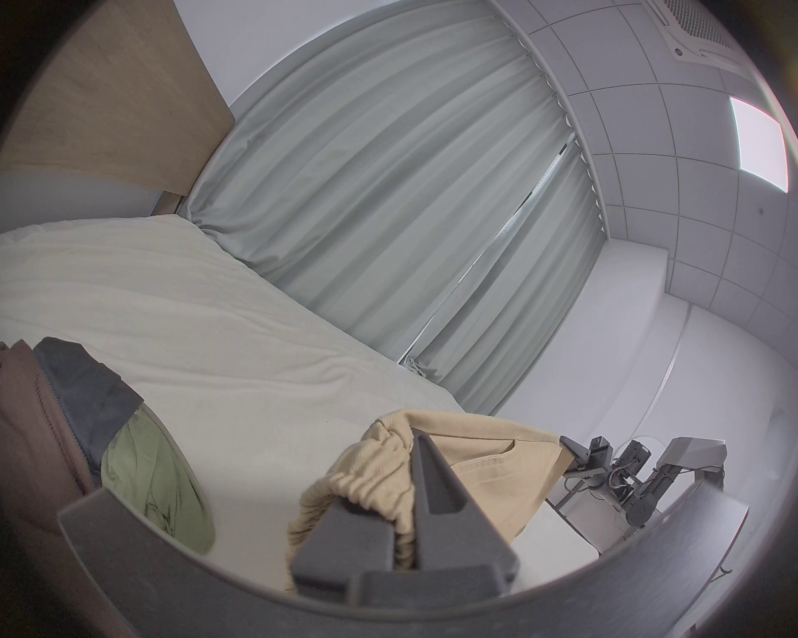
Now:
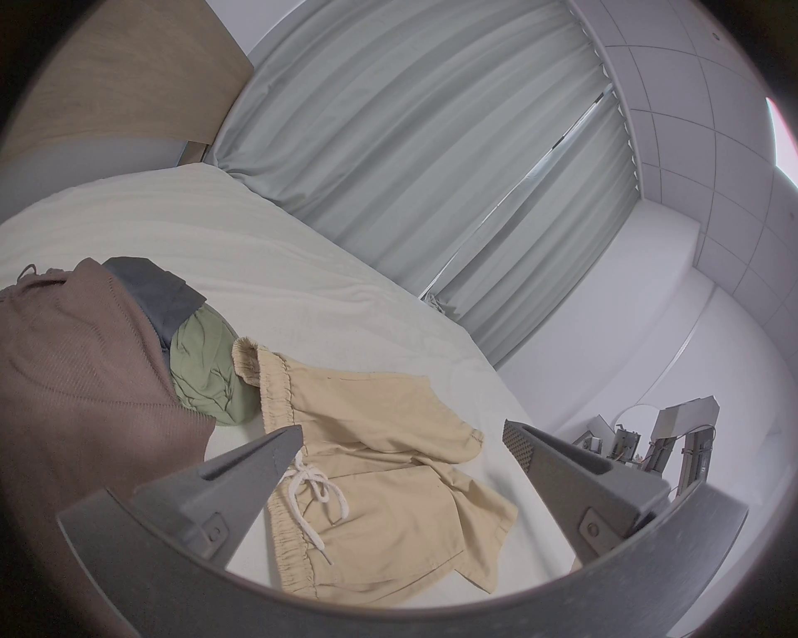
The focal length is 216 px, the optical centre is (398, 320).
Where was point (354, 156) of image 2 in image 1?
[330, 219]
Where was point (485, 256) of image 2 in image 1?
[463, 316]
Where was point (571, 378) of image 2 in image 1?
[561, 426]
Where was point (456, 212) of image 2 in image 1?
[433, 273]
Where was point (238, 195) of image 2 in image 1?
[207, 254]
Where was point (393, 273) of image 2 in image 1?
[370, 338]
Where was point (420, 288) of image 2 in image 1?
[398, 353]
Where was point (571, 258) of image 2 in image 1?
[547, 307]
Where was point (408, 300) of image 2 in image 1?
[386, 368]
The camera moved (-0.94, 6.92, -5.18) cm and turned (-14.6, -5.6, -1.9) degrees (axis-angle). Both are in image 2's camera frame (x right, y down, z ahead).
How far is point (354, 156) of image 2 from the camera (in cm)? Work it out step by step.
In image 1: (330, 219)
Lens distortion: too large to triangulate
Estimated depth ~ 85.8 cm
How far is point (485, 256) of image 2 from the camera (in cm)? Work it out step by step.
In image 1: (463, 316)
Lens distortion: small
With the camera's turn undone = (463, 316) rotated by (14.6, 5.6, 1.9) degrees = (491, 261)
Shift in x = 491 - 485 = 6 px, too small to triangulate
Estimated depth ~ 136.0 cm
